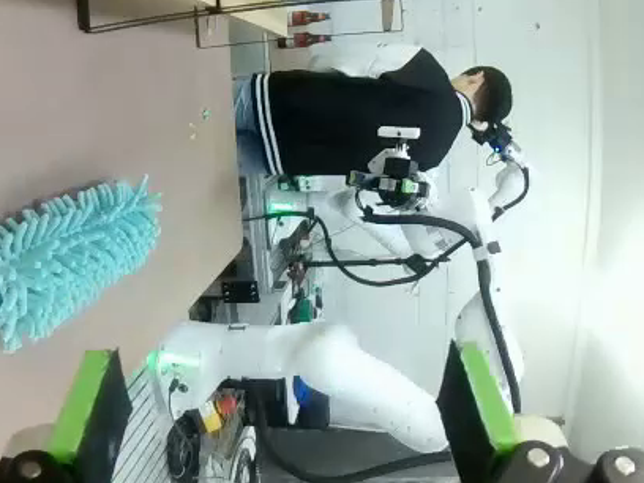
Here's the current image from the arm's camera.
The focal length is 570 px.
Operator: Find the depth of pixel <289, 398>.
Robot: 240.5 centimetres
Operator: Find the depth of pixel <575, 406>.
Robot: 398.3 centimetres
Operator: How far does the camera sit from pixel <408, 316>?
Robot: 394.1 centimetres
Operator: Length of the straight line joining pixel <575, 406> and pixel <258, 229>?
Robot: 312.5 centimetres
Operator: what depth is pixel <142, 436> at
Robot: 102.1 centimetres
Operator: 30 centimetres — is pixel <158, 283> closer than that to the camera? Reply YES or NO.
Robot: NO
